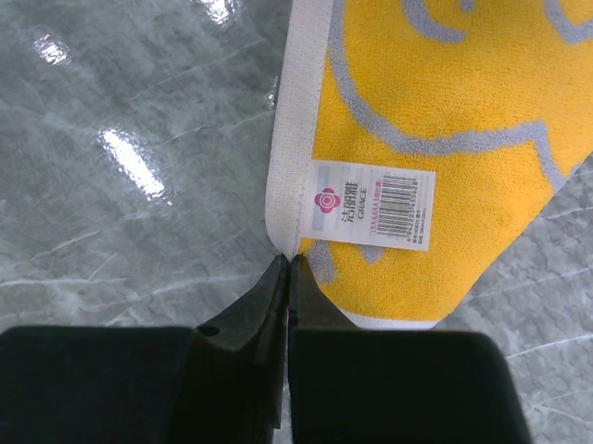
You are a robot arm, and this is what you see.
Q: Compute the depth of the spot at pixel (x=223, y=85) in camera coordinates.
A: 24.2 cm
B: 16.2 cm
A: B
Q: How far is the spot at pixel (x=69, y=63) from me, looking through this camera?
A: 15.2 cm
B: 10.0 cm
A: A
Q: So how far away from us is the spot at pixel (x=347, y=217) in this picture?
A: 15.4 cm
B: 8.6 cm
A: A
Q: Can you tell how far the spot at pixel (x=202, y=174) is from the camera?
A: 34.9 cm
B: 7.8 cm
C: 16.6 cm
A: C
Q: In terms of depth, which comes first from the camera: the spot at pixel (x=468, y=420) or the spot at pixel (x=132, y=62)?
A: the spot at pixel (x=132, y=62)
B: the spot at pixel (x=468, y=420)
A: B
